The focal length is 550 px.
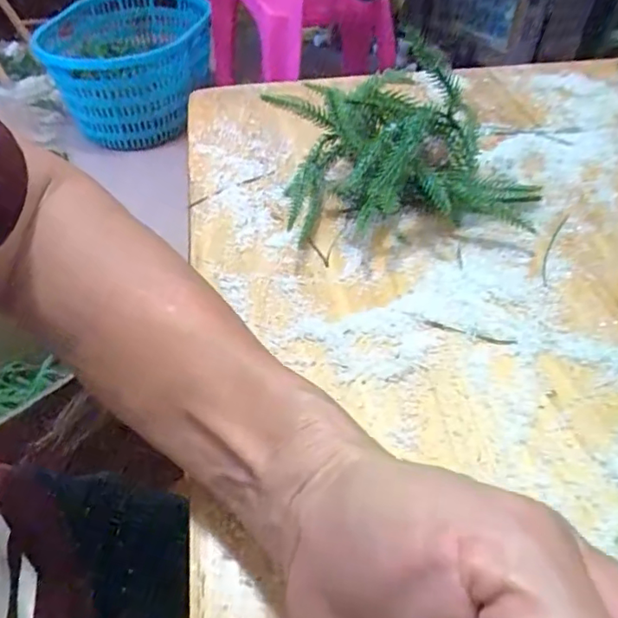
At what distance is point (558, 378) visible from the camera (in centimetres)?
27.1

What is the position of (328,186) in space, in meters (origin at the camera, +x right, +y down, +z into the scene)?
(0.012, -0.079, 0.352)

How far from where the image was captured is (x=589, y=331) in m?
0.288

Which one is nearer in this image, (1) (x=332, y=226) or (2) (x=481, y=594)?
(2) (x=481, y=594)

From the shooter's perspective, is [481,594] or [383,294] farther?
[383,294]

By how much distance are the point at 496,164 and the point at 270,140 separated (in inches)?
6.59

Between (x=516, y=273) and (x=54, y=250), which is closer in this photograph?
(x=54, y=250)

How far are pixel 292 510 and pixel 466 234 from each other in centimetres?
23.9

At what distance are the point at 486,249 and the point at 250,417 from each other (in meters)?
0.214

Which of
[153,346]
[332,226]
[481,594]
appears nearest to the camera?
[481,594]

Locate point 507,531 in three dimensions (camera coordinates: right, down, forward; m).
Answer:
(0.038, 0.043, 0.106)

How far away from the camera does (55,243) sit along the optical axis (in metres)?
0.242

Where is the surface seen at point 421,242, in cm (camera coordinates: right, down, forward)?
(7.0, -4.1, 34.0)

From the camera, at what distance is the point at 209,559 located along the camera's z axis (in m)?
0.218

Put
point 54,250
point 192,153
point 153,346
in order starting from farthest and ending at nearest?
point 192,153, point 54,250, point 153,346

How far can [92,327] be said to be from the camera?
0.730ft

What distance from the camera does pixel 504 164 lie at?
39.1cm

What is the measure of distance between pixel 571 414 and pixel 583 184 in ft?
0.634

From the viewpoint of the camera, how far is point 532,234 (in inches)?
13.29

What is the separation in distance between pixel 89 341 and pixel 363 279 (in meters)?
0.158

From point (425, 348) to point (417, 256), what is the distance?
7.2 cm

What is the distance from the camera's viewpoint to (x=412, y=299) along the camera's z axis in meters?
0.307

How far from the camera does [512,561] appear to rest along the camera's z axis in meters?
0.102
